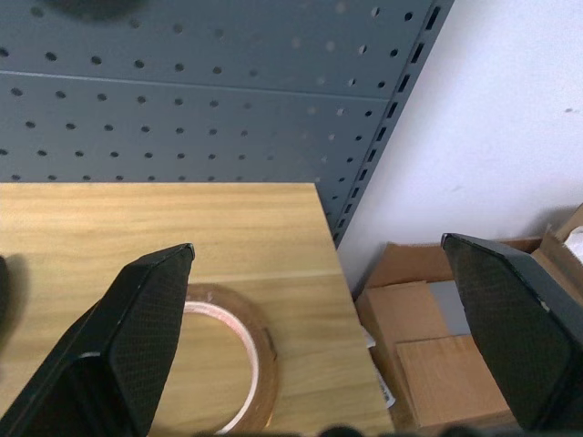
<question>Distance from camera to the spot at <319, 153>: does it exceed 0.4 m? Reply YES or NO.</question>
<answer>NO.</answer>
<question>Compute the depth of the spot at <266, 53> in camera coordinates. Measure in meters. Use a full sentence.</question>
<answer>In camera coordinates, the spot at <266, 53> has a depth of 0.231 m.</answer>
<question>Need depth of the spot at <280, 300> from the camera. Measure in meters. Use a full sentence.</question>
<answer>The photo places the spot at <280, 300> at a depth of 0.258 m.</answer>
